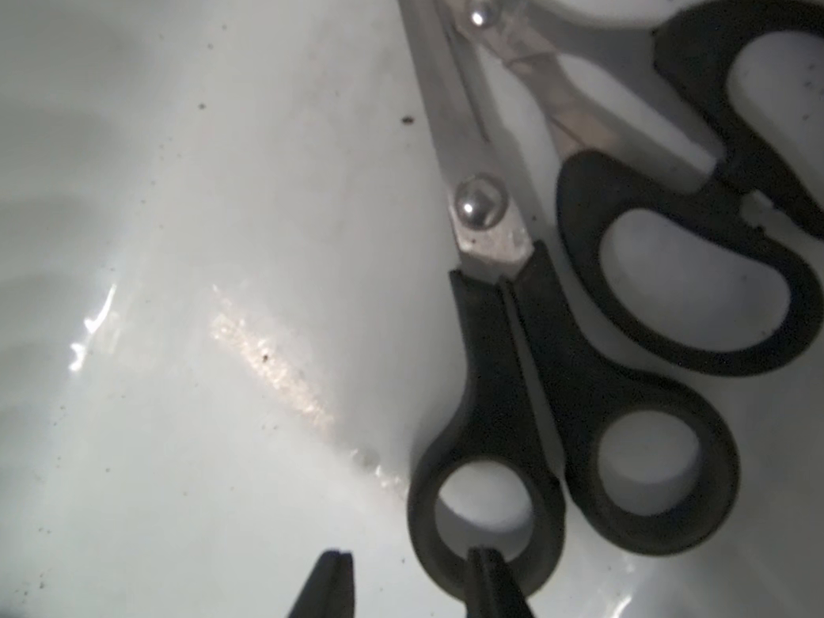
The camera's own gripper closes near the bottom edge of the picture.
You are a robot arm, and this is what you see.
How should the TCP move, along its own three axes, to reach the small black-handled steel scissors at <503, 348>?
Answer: Right by 0.7in, up by 1.3in, forward by 1.0in.
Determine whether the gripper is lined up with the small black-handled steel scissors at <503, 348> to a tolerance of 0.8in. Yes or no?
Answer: No.
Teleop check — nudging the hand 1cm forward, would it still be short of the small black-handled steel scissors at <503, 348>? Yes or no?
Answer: Yes.
